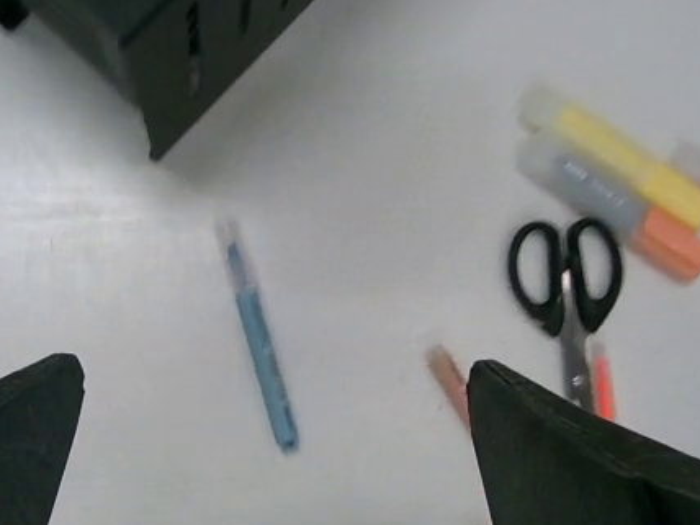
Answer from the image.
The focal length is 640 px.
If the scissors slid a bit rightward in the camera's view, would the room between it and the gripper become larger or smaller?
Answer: larger
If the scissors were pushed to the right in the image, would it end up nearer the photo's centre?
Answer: no
